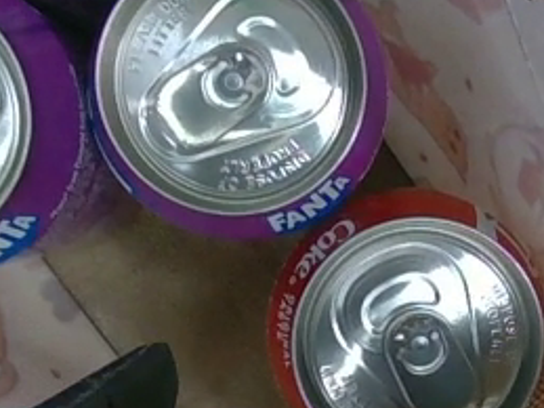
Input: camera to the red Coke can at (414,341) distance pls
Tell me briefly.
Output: Roughly 0.168 m from the viewpoint.
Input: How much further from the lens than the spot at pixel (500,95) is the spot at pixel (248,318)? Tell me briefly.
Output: Roughly 0.109 m.
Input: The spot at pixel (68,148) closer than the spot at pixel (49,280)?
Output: Yes.
